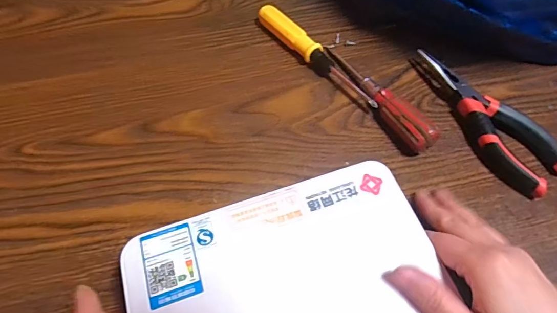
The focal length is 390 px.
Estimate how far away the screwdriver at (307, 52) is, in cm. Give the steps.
Opposite edges: (259, 8), (377, 106)
Physical size across the line of sight ≈ 14.3 cm
Size in the image = √((377 - 259)² + (106 - 8)²) = 153 px
Distance = focal length · physical size / size in the image = 390 · 14.3 / 153 = 36.5 cm
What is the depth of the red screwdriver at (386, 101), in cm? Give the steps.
Opposite edges: (326, 48), (427, 148)
Physical size across the line of sight ≈ 12.3 cm
Size in the image = √((427 - 326)² + (148 - 48)²) = 142 px
Distance = focal length · physical size / size in the image = 390 · 12.3 / 142 = 33.8 cm
